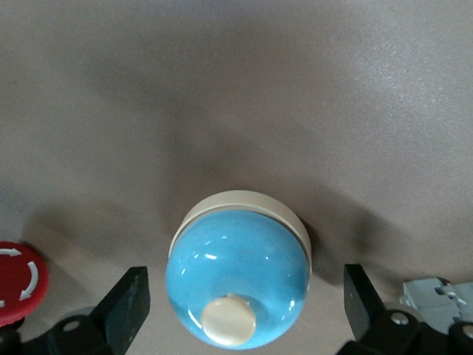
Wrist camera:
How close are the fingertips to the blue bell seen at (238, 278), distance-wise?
5.0 cm
